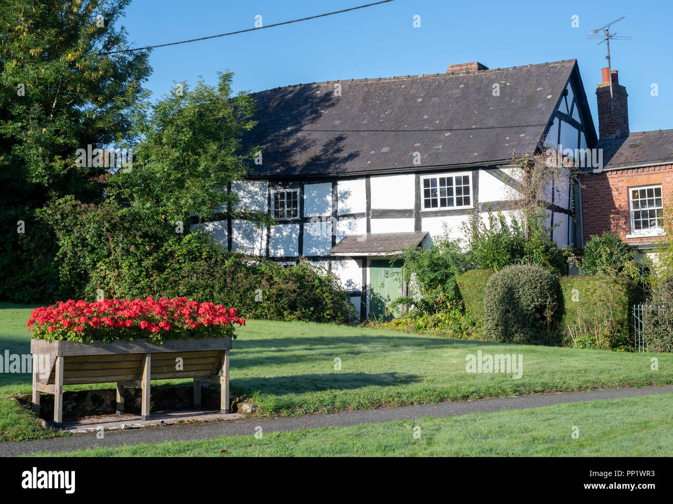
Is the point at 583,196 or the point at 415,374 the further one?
the point at 583,196

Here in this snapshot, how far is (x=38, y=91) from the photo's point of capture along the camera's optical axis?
2031 cm

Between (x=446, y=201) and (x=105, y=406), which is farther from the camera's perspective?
(x=446, y=201)

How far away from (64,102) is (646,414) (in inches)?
764

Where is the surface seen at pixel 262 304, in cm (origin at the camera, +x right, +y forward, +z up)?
(-214, 1946, -154)

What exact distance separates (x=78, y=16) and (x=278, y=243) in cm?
1027

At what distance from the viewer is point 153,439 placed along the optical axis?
724cm

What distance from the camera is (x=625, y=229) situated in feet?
74.8

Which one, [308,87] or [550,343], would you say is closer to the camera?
[550,343]

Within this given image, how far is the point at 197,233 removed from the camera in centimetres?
2023

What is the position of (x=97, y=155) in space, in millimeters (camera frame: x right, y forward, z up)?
(-7724, 21771, 3136)

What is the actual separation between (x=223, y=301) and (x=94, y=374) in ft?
36.1

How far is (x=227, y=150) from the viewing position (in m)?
21.1

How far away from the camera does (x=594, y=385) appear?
11160 millimetres

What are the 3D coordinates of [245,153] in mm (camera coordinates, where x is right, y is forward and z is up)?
(-3322, 24587, 3601)

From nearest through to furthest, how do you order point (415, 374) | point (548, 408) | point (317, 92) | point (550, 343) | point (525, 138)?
point (548, 408) → point (415, 374) → point (550, 343) → point (525, 138) → point (317, 92)

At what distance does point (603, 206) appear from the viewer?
917 inches

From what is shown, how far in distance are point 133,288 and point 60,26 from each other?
990cm

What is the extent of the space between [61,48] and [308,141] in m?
8.86

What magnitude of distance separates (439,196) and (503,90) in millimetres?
5074

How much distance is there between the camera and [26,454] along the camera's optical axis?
21.2 feet

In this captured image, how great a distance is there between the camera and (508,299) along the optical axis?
56.5 feet

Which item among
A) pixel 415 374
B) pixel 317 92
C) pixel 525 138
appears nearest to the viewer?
pixel 415 374
